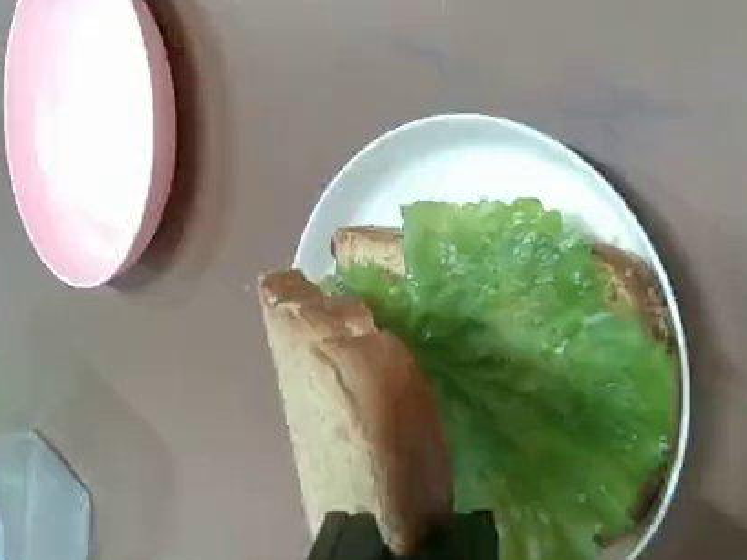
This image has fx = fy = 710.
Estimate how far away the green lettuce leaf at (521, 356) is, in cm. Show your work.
Real size ≈ 12.2 cm
Edge pixels: (434, 203), (622, 533)
Size in pixels = √((622 − 434)² + (533 − 203)²) = 380 px
Distance = focal length × real size / size in pixels = 710 × 12.2 / 380 = 22.8 cm
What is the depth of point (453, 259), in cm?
23.5
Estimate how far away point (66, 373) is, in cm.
53.1
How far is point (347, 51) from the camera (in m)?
0.306
